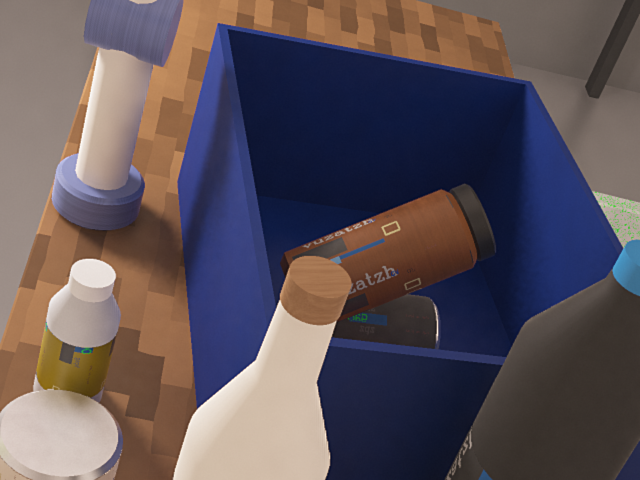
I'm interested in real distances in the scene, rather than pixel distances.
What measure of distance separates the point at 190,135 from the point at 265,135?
0.069 m

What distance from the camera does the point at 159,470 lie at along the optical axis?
0.824 metres

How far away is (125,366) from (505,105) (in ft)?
1.448

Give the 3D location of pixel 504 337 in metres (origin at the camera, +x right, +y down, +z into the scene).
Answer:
(0.165, 0.087, 1.054)

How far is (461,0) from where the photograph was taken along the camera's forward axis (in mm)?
3203

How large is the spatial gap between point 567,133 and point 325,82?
6.959ft

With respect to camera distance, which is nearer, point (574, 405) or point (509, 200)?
point (574, 405)

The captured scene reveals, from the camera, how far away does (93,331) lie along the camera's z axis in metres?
0.798

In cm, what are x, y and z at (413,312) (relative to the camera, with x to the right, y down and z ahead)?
(7.4, 5.8, 93.7)

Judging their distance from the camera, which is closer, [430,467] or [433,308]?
[430,467]

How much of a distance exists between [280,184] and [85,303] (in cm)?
36.1

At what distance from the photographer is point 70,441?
2.545 ft

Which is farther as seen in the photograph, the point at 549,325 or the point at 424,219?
the point at 424,219

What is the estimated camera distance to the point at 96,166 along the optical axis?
3.258 feet

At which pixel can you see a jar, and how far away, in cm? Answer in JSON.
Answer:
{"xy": [405, 247], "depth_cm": 85.0}

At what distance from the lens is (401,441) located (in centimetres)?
77.8

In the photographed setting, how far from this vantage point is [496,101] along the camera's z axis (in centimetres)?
109.6

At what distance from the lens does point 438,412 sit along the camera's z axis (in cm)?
76.6
